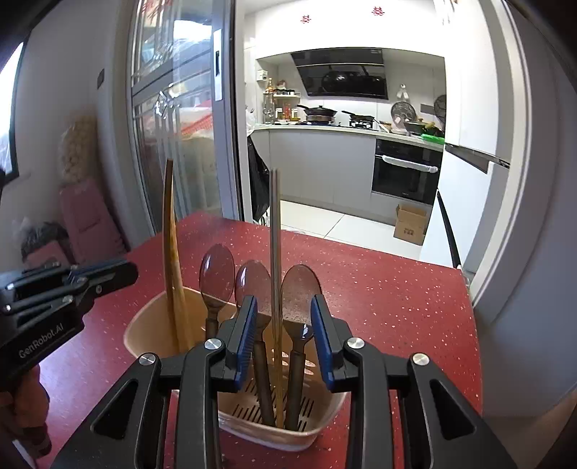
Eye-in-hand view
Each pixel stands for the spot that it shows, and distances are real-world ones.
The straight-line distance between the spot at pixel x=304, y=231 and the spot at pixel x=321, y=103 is 5 feet.
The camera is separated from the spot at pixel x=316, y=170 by 6 feet.
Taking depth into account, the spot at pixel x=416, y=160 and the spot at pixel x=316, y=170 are 3 feet apart.
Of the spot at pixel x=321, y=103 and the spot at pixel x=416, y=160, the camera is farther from the spot at pixel x=321, y=103.
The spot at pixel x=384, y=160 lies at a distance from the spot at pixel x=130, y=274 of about 6 feet.
